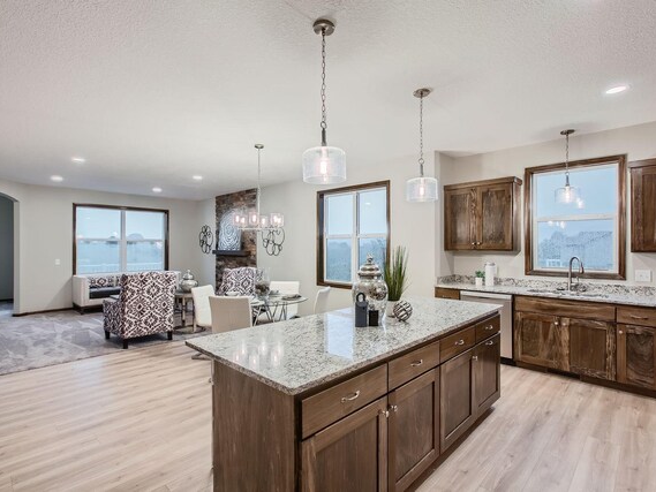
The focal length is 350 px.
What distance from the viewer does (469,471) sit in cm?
223

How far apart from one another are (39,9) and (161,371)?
345 centimetres

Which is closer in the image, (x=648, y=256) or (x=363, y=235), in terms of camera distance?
(x=648, y=256)

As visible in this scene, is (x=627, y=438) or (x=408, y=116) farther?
(x=408, y=116)

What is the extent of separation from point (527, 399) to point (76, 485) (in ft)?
11.6

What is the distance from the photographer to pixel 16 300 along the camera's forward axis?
704 cm

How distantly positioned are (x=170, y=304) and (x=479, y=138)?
4.82 meters

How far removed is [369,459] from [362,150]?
12.2 ft

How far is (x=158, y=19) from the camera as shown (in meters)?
1.96

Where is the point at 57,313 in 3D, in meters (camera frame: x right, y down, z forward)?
(-5.56, 1.40, 7.26)

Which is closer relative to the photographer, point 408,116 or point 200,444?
point 200,444

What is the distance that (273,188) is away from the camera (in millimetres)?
7169

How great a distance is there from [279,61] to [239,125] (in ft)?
4.53

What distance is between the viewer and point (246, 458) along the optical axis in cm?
161

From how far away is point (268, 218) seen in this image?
5153 mm

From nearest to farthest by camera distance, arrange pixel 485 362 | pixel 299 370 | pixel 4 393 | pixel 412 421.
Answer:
1. pixel 299 370
2. pixel 412 421
3. pixel 485 362
4. pixel 4 393

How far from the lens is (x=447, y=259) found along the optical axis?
4.93 metres

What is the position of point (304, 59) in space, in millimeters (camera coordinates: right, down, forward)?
(-156, -1257, 2372)

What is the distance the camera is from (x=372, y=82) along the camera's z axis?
2.72 metres

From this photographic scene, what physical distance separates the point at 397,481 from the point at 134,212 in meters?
8.91

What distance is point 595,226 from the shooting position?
404 centimetres

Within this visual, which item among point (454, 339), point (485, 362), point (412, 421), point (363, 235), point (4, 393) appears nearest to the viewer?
point (412, 421)

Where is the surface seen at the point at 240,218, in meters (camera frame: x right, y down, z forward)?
(-1.29, -0.41, 5.17)
